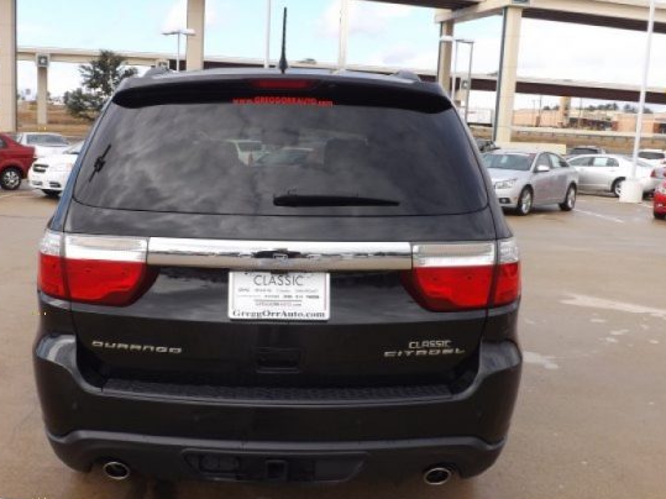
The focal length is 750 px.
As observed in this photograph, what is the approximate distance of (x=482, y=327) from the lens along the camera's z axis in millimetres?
2822

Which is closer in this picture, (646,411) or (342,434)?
(342,434)

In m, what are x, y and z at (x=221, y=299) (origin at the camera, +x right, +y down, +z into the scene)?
(-0.39, 0.18, 2.62)

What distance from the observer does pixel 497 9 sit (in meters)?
52.2

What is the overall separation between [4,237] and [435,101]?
30.4ft

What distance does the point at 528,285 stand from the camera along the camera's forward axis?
874 centimetres

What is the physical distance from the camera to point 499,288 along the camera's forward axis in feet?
9.33

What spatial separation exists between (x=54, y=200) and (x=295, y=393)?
624 inches

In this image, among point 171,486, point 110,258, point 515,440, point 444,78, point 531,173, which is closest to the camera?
point 110,258

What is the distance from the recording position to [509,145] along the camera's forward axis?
52.1 m

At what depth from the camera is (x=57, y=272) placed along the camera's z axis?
8.84ft

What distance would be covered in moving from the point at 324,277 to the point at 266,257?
22 centimetres

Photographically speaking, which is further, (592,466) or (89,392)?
(592,466)

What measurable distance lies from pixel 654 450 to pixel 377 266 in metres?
2.59

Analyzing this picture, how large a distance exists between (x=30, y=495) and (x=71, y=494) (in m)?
0.19

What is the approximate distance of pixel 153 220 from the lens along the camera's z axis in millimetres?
2639

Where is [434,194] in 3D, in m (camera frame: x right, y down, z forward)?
(0.37, -0.20, 2.81)

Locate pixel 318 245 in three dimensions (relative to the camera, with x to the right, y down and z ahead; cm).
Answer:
(-5, -2, 260)

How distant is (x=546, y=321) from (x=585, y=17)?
2196 inches

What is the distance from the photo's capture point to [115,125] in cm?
291

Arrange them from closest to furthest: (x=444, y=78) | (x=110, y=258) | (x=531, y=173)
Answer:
(x=110, y=258), (x=531, y=173), (x=444, y=78)

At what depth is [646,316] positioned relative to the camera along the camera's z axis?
7.58 m

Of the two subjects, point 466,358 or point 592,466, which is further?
point 592,466
